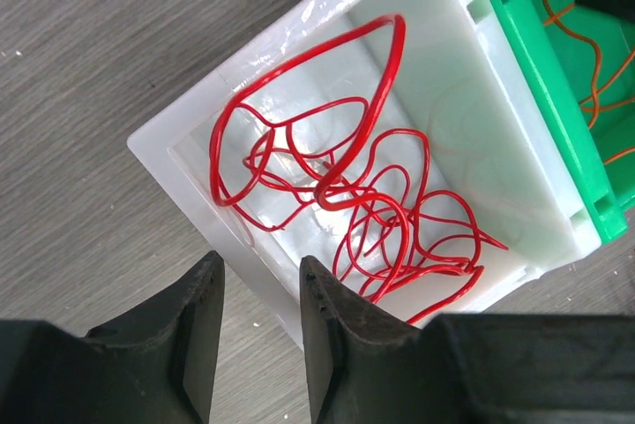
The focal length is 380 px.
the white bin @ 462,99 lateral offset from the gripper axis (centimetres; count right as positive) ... 8.0
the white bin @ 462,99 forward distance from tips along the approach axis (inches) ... 1.9
